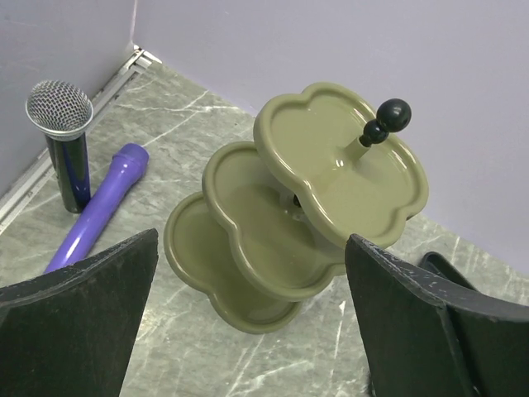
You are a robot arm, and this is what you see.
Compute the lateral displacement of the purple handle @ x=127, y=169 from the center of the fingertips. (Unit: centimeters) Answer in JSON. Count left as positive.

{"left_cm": 19.3}

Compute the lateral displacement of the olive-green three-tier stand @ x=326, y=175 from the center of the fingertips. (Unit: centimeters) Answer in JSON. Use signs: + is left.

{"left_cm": -6.4}

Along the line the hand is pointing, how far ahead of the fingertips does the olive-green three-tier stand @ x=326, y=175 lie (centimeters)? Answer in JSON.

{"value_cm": 13.7}

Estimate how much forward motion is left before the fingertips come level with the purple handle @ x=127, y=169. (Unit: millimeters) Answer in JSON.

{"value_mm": 247}

